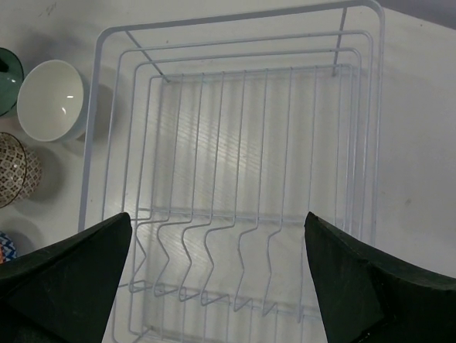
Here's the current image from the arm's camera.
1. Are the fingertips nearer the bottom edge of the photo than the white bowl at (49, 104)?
Yes.
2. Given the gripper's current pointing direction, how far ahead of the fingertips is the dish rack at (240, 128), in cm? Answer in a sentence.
For the fingertips to be even with the dish rack at (240, 128), the arm must advance 24.2 centimeters.
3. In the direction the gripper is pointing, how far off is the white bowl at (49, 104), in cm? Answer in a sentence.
In the gripper's forward direction, the gap from the tips to the white bowl at (49, 104) measures 31.2 centimeters.
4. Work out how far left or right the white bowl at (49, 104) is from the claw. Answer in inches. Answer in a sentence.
The arm's lateral step to align the jaws with the white bowl at (49, 104) is 10.8 inches left.
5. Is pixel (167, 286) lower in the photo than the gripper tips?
Yes.
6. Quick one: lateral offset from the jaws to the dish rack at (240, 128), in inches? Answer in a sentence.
I need to move sideways to line up with the dish rack at (240, 128), and the move is 0.9 inches right.
